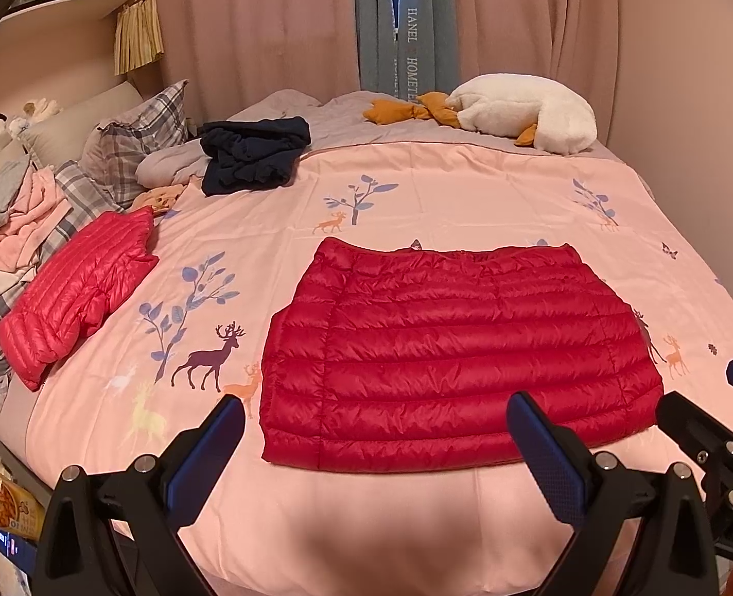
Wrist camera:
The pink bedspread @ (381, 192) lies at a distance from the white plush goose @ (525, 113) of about 52cm.
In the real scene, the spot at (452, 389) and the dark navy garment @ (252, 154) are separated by 72cm, point to point.
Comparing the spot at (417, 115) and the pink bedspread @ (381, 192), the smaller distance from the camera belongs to the pink bedspread @ (381, 192).
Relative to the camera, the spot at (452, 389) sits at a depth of 25cm.
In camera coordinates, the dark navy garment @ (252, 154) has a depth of 70cm.
